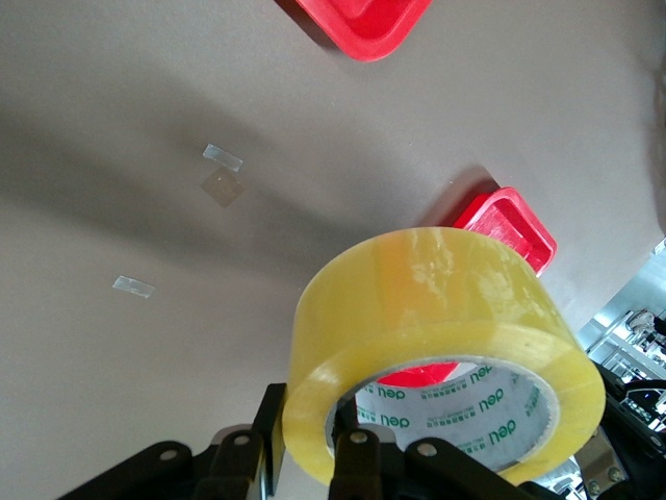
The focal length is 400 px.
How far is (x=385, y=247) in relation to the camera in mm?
131

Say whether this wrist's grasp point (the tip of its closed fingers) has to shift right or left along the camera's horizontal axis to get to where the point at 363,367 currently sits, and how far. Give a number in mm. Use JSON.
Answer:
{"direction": "right", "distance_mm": 18}

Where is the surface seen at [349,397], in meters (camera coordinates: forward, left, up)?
(0.128, -0.004, -0.045)

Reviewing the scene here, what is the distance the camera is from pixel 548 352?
0.11m

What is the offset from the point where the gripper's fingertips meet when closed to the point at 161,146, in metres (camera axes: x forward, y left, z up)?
(0.118, 0.112, 0.138)

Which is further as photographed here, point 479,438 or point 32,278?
point 32,278

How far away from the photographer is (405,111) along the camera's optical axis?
1.210 ft

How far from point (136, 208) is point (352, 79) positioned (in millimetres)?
195

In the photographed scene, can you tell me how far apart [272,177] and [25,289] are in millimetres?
200

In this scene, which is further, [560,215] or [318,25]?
[560,215]

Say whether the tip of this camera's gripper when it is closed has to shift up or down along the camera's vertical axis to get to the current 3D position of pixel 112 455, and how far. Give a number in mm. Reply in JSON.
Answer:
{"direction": "down", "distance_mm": 156}

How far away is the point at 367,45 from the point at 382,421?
0.25 m

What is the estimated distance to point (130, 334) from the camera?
1.173 feet

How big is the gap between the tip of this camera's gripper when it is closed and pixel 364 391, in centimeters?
2.6

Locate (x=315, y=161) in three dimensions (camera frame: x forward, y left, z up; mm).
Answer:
(352, 18, 81)

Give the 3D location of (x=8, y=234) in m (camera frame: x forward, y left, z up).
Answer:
(0.266, 0.218, 0.013)

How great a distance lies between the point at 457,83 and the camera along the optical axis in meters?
0.38

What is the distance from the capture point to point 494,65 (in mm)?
390

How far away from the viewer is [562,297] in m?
0.83

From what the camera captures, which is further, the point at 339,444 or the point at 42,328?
the point at 42,328

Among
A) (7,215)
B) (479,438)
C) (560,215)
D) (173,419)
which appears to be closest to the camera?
(479,438)

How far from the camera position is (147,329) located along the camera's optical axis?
363 millimetres

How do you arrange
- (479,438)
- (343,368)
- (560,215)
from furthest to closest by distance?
(560,215) → (479,438) → (343,368)

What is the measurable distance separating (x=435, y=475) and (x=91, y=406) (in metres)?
0.39

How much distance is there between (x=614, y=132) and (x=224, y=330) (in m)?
0.59

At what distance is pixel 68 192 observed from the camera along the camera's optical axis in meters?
0.27

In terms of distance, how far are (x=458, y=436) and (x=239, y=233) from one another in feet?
0.82
